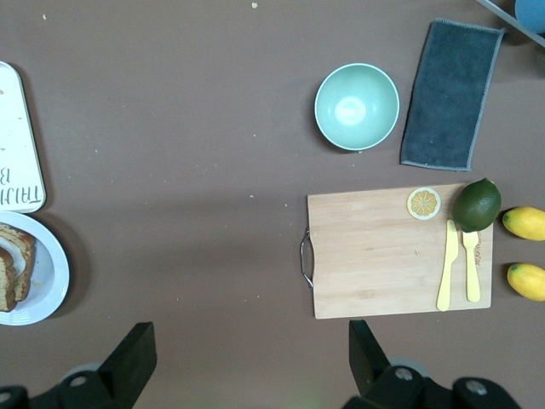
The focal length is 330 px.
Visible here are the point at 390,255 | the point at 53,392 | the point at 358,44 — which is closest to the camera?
the point at 53,392

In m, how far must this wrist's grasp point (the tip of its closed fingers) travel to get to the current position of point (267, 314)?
0.497

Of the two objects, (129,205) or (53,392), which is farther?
(129,205)

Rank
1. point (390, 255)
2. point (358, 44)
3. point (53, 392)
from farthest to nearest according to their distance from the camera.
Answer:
point (390, 255) > point (358, 44) > point (53, 392)

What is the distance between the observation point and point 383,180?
0.592 meters

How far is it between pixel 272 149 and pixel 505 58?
0.427m

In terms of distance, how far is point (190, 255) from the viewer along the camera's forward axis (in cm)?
62.1

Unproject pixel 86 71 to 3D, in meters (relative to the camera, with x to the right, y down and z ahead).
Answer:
(-0.328, -0.235, 0.570)

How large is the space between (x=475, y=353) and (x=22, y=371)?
2.997 ft

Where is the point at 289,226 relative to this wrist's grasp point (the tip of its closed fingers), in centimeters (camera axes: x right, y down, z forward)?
(3.8, -2.2, 44.5)

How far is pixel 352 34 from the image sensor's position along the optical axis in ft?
1.809

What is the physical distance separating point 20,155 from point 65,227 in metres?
0.150

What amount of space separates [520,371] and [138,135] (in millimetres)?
859

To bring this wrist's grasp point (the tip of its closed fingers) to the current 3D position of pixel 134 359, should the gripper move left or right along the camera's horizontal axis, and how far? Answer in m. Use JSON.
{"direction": "left", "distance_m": 0.043}

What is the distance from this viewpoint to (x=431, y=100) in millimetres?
562

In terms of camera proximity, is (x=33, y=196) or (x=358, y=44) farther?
(x=33, y=196)

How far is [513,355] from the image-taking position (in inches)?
25.10

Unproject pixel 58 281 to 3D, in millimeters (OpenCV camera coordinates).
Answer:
(-401, 141, 606)

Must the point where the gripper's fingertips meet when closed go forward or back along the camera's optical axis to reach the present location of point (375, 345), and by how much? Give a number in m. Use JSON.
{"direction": "back", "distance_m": 0.040}

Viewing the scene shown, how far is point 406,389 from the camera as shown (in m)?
0.096

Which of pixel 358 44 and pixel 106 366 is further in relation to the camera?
pixel 358 44

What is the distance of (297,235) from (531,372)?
1.765 ft

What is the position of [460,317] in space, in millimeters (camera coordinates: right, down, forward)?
(356, 214, 626)

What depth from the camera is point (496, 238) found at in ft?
1.984

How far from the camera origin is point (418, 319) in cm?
62.7

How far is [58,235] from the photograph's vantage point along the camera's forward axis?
2.045 ft

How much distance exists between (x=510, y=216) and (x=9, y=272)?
89.8cm
